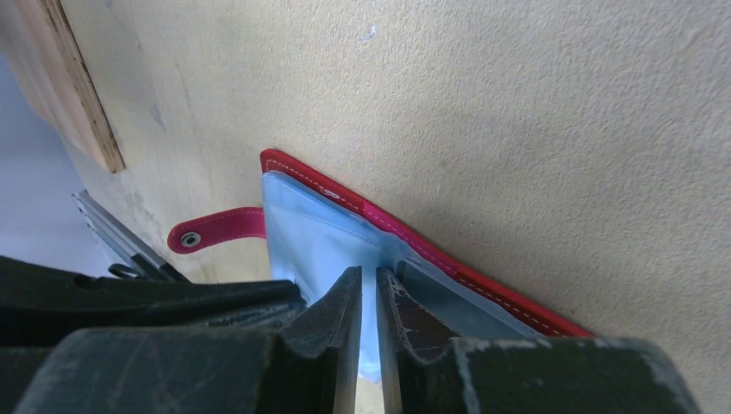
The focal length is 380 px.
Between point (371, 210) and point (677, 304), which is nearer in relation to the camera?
point (677, 304)

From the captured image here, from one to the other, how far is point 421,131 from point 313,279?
9.6 cm

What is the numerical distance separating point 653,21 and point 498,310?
8.3 centimetres

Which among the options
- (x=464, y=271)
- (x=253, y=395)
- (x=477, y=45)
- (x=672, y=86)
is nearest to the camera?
(x=253, y=395)

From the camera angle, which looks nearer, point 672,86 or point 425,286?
point 672,86

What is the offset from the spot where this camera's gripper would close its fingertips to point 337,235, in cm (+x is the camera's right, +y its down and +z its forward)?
(-1.2, -1.7, 0.6)

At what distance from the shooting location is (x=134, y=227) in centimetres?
42.5

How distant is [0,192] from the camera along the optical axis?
0.492 meters

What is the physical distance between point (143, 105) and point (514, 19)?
0.246 m

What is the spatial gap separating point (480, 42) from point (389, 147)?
0.044 meters

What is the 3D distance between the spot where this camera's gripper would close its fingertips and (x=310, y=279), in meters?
0.042

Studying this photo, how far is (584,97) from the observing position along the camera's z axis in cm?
8.1

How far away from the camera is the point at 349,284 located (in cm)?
11.7

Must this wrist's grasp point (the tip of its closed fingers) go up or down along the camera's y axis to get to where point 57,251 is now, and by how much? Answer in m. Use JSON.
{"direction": "down", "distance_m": 0.034}

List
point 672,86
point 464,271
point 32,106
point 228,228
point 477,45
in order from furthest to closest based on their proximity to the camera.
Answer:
1. point 32,106
2. point 228,228
3. point 464,271
4. point 477,45
5. point 672,86

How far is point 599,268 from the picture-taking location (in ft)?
0.314

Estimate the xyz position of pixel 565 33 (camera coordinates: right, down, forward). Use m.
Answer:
(0.041, -0.038, 0.078)

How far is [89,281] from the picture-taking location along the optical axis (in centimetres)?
12.3

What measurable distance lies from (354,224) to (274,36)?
75 millimetres

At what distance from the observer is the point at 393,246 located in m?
0.137

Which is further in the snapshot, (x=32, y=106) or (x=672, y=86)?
(x=32, y=106)

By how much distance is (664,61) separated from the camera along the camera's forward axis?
7.0 centimetres

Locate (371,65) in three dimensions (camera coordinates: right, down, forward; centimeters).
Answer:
(0.0, -4.5, 11.4)

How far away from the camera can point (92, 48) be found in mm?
257

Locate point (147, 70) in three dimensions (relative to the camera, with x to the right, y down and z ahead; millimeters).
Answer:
(-131, -83, 216)

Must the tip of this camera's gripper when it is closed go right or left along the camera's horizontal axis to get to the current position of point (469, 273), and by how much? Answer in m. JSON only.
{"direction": "right", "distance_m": 0.033}

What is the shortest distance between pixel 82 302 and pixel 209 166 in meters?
0.119
